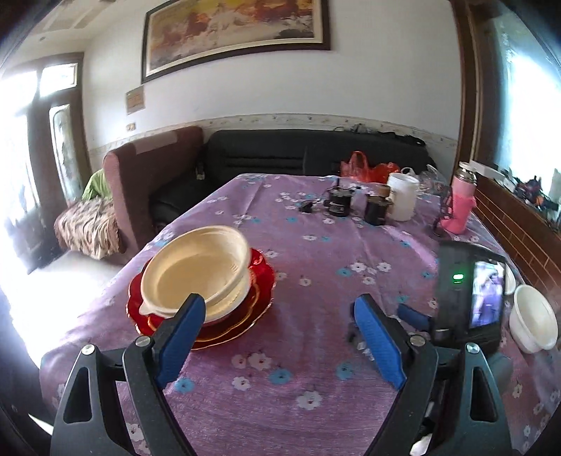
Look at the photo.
- range to the surface at 136,267: 13.1 inches
- range to the surface at 367,328: 3.7 inches
- range to the cream bowl located at 196,266: 11.1 inches
- range to the surface at 297,134: 58.5 inches
